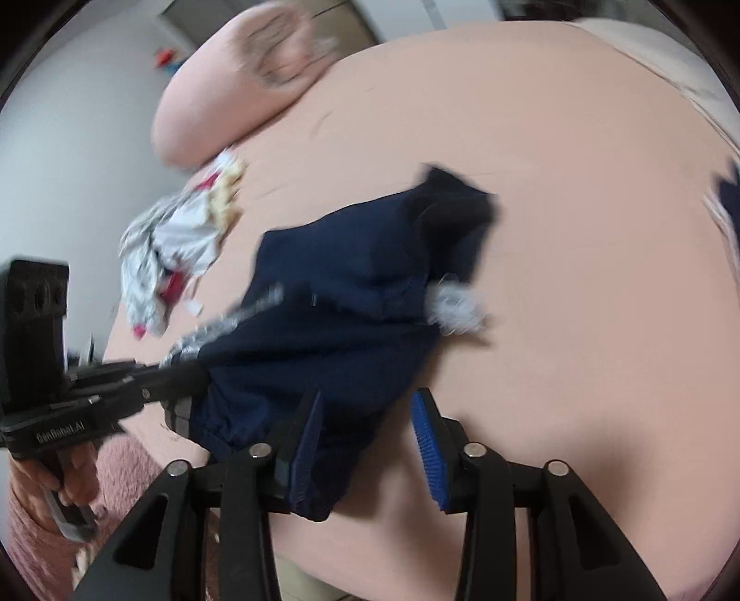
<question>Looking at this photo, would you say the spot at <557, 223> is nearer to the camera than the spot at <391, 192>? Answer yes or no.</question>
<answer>yes</answer>
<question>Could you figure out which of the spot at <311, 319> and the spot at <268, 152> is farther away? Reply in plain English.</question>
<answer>In terms of distance to the camera, between the spot at <311, 319> and the spot at <268, 152> the larger belongs to the spot at <268, 152>.</answer>
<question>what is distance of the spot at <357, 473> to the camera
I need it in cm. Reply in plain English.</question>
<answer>The camera is separated from the spot at <357, 473> by 16.6 centimeters.</answer>
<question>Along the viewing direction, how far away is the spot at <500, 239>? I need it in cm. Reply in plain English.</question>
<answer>The spot at <500, 239> appears at a camera distance of 19.0 centimeters.</answer>
